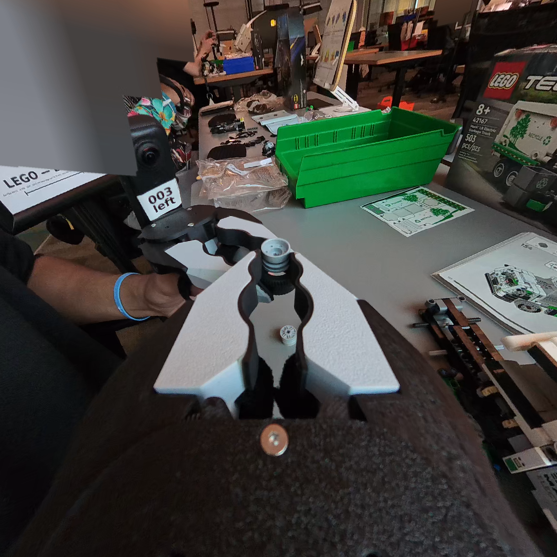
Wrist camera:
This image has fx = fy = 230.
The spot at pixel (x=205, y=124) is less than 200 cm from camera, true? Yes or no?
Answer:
Yes
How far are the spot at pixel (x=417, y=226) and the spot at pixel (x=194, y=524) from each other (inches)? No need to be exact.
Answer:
Roughly 17 in
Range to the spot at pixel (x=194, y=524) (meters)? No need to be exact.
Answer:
Roughly 0.04 m
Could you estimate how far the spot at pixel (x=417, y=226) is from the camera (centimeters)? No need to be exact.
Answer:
Roughly 38 cm
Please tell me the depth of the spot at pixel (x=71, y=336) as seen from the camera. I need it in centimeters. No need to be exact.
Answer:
Roughly 25 cm
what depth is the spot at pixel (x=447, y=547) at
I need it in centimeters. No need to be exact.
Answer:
Roughly 4 cm
